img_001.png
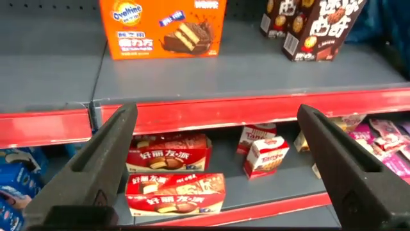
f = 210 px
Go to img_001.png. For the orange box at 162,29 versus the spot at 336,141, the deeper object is the orange box at 162,29.
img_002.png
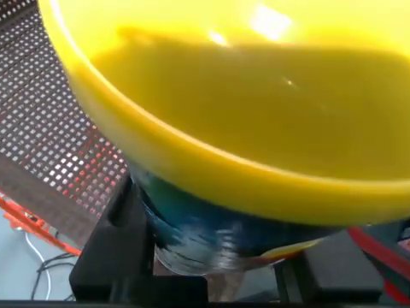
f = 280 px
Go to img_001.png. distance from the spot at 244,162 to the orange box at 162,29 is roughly 458 mm
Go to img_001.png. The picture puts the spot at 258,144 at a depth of 543 mm.
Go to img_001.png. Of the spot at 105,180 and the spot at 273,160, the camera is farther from the spot at 273,160.
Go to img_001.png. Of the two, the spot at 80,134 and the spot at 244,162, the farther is the spot at 244,162.
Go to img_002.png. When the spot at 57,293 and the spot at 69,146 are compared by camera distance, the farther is the spot at 57,293.
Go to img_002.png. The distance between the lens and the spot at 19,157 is 351 mm.
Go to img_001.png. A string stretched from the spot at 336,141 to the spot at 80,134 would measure 255 mm.
